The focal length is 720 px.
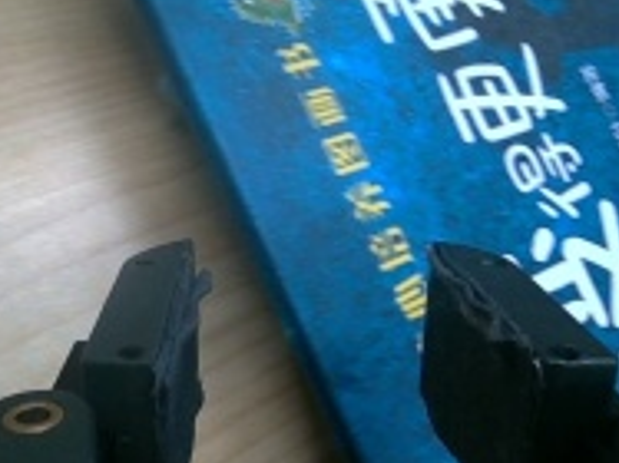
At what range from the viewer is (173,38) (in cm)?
11.8

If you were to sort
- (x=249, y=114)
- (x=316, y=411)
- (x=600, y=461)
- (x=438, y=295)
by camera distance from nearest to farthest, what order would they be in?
(x=600, y=461) < (x=438, y=295) < (x=249, y=114) < (x=316, y=411)

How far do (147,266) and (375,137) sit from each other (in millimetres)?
56

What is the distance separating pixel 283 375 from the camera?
0.141 meters

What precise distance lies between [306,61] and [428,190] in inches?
1.26

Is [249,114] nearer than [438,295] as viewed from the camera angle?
No

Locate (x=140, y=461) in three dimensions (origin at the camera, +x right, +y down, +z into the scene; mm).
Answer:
(-18, 24, 72)

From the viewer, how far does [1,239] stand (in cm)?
12.6

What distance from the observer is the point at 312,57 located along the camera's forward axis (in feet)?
0.437

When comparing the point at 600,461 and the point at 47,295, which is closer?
the point at 600,461

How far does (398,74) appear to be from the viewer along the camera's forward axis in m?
0.144

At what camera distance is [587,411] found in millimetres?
74

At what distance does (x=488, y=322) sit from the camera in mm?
85

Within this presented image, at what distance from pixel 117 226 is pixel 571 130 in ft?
0.332

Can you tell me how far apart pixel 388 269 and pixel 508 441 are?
46 mm

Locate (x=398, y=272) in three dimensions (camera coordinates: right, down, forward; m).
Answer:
(0.015, 0.007, 0.122)

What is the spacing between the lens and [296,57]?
13.1 centimetres

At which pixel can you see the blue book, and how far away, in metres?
[534, 107], 0.163 metres
